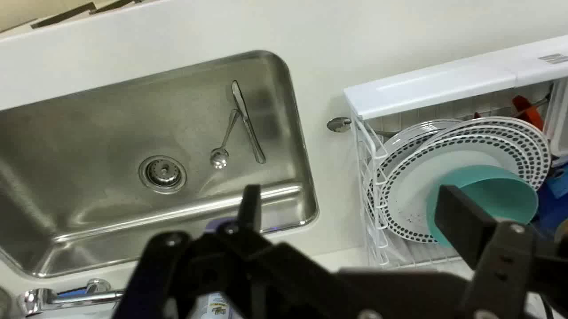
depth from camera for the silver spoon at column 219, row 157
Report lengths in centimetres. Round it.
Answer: 78
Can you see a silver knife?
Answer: yes
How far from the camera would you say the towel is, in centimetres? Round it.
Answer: no towel visible
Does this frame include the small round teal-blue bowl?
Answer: yes
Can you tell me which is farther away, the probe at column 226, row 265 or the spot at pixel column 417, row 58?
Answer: can't see any probe
